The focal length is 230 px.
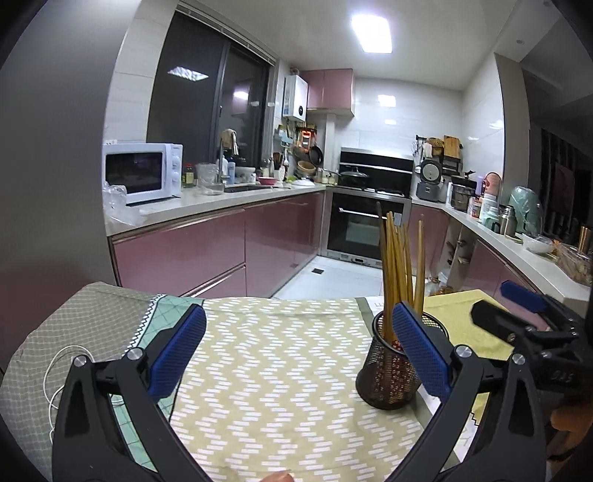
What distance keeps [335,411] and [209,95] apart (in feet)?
6.538

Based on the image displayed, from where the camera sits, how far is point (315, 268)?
228.1cm

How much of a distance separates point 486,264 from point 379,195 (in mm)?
1459

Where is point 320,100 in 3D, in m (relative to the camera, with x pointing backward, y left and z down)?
(-2.387, -0.289, -1.701)

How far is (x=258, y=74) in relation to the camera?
1.950 meters

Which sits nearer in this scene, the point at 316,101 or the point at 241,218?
the point at 241,218

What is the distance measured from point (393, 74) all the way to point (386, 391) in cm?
307.3

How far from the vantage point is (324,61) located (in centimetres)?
202.5

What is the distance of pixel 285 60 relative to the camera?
2051 mm

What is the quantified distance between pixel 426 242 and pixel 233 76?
8.068 feet

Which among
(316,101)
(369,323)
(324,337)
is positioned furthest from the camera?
(316,101)

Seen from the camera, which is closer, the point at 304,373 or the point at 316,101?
the point at 304,373

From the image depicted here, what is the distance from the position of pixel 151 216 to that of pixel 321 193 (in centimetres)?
192.3

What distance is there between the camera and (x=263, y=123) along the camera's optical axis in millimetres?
2247

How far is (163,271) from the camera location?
2.468 ft

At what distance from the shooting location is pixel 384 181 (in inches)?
96.01

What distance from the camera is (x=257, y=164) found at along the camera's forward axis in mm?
2373

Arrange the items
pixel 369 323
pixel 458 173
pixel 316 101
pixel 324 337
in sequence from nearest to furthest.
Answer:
pixel 324 337, pixel 369 323, pixel 458 173, pixel 316 101

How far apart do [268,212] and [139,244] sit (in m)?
0.865

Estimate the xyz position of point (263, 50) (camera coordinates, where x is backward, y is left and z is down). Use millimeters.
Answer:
(-1721, 348, -1954)

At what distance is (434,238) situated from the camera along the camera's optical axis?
199.2cm

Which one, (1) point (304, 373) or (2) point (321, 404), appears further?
(1) point (304, 373)

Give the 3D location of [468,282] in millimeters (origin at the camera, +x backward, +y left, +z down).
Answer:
(-1051, -1007, 248)
